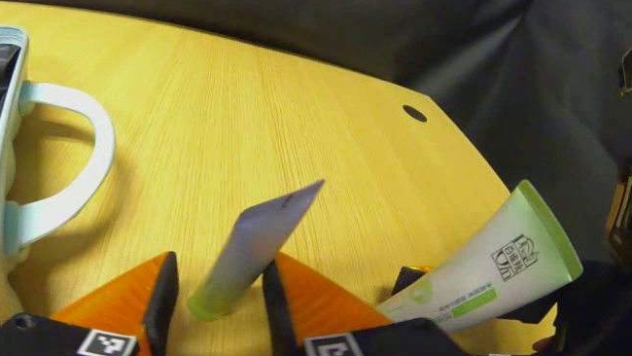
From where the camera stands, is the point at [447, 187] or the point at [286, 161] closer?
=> The point at [286, 161].
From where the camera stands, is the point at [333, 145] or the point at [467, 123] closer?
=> The point at [333, 145].
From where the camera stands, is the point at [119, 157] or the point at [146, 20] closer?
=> The point at [119, 157].
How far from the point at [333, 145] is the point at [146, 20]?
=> 0.43 metres.
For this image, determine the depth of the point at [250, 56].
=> 0.47 metres.
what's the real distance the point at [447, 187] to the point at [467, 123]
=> 0.51 metres.
